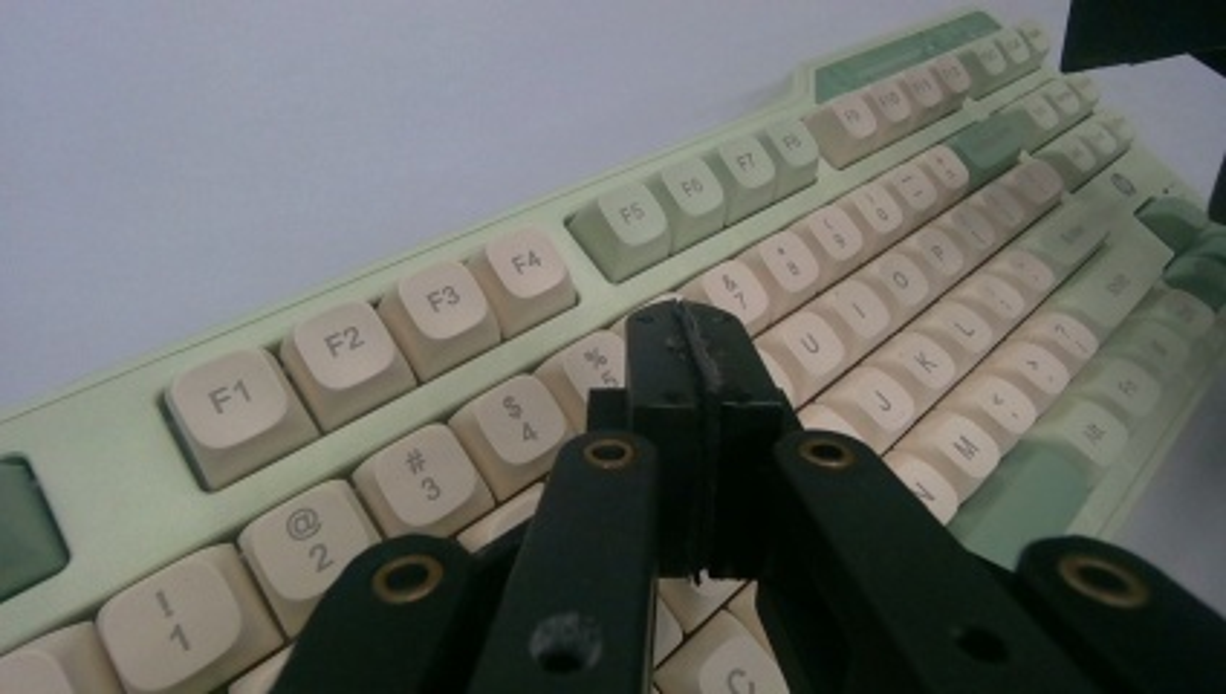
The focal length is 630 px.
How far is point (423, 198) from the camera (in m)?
0.179
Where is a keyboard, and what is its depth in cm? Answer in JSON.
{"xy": [955, 250], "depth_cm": 17.0}
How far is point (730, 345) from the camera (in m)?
0.091
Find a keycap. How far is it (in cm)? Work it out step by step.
Location: (241, 414)
Opposite edges: (211, 362), (261, 463)
Apparent span = sqrt((261 - 211)^2 + (463 - 362)^2) = 113 px
Physical span: about 1.8 cm
Depth = focal length * physical span / apparent span = 630 * 1.8 / 113 = 10.0 cm
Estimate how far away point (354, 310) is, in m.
0.110
